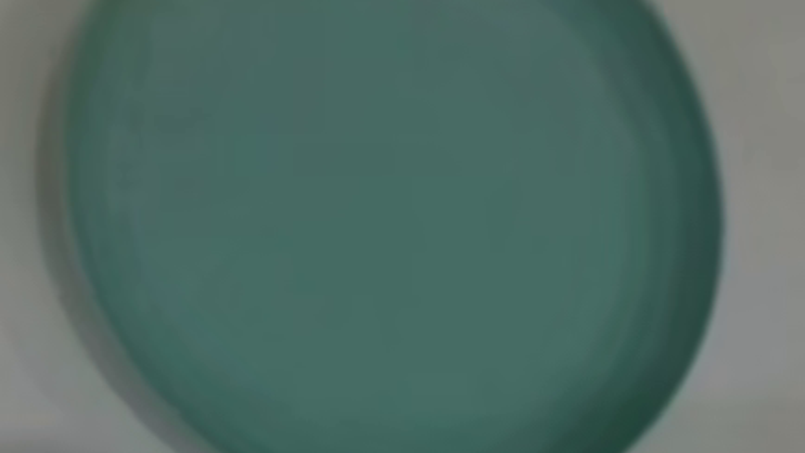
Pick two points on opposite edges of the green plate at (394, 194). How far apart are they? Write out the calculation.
True size ~ 20.7 cm
Edge pixels: (73, 232), (720, 232)
Size in the image = 720 - 73 = 647 px
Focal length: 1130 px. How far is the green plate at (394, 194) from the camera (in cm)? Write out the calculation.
Depth = focal length * true size / size in the image = 1130 * 20.7 / 647 = 36.2 cm
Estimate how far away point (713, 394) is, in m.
0.386
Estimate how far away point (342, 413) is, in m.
0.331
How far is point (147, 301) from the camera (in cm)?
31.0
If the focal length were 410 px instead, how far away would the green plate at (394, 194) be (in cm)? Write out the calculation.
Depth = focal length * true size / size in the image = 410 * 20.7 / 647 = 13.1 cm
